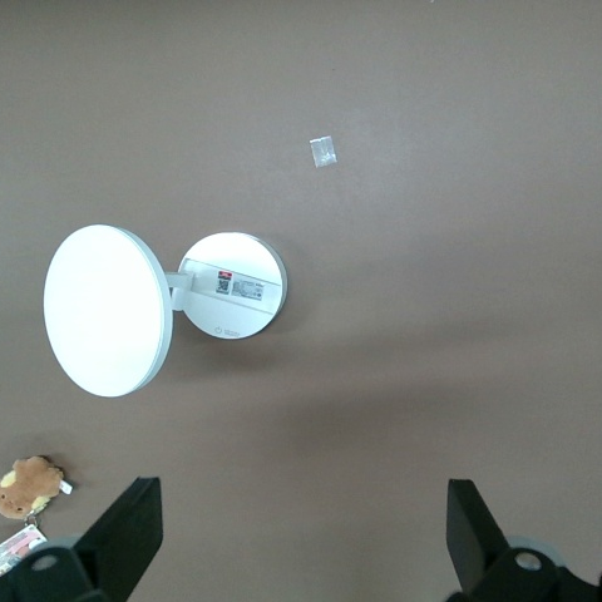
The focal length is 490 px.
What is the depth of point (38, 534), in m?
0.619
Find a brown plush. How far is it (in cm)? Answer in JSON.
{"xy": [21, 494], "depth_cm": 58.3}
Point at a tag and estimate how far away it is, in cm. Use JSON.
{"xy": [8, 554], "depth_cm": 62.2}
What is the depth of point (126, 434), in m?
0.597
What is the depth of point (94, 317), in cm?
33.5
